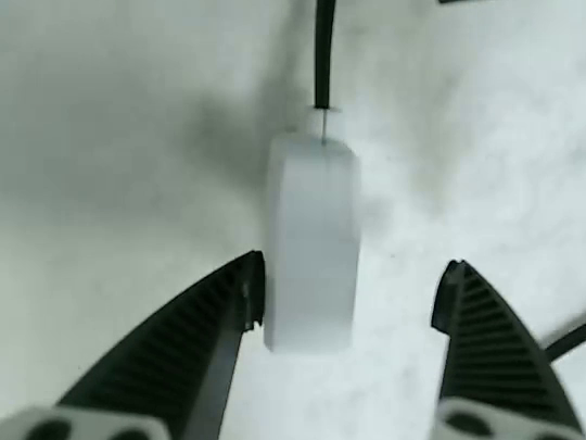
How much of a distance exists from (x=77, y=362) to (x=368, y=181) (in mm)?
114

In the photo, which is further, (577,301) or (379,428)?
(379,428)

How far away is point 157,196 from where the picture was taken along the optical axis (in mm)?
134

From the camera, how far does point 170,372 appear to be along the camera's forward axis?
0.09m

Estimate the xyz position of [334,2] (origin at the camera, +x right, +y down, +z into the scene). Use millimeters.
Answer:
(9, -47, 105)

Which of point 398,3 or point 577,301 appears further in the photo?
point 577,301

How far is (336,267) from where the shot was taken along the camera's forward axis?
0.391ft

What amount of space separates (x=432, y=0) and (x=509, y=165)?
0.05 m

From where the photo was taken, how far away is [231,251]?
0.14m

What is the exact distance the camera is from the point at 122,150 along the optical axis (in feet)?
0.42

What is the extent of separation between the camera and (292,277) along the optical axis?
0.390ft

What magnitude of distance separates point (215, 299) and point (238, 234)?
0.03m

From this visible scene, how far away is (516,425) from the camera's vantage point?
0.08 meters

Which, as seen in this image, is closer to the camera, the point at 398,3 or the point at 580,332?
the point at 398,3

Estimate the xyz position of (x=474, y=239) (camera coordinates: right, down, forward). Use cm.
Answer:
(5.2, 0.6, 14.0)

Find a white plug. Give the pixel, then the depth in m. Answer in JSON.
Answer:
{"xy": [310, 242], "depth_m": 0.117}

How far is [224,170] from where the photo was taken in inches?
5.12

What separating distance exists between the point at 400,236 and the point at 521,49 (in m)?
0.06
